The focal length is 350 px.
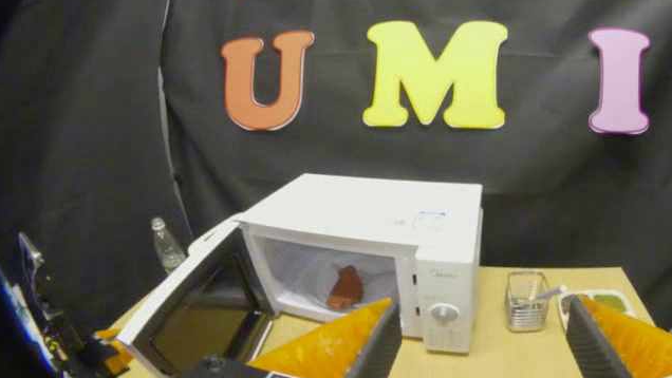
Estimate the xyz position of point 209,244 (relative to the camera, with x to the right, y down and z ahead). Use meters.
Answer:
(-0.229, 0.105, 0.560)

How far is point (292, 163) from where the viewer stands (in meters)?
1.010

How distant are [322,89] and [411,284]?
648 mm

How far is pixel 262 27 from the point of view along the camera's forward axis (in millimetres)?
933

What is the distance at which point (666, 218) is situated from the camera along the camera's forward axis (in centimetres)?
59.1

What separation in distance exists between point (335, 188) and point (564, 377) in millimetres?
600

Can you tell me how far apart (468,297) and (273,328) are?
41.2cm

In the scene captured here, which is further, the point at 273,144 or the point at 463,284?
the point at 273,144

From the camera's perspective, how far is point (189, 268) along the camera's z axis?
0.501 meters

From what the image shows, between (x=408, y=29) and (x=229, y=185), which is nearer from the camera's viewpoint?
(x=408, y=29)

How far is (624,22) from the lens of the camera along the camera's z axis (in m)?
0.514

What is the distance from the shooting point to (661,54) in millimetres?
478

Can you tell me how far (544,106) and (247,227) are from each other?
2.392 ft

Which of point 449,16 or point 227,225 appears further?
point 449,16

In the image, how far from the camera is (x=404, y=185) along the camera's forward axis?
0.708 m

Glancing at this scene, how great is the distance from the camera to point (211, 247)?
0.551 meters

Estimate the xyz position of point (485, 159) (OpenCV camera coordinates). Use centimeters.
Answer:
(37.2, -8.3, 78.6)

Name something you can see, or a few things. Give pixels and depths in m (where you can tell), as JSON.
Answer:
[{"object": "wire basket", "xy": [525, 299]}, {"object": "microwave", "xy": [385, 241], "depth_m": 0.482}, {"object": "small dish", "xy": [601, 297]}]
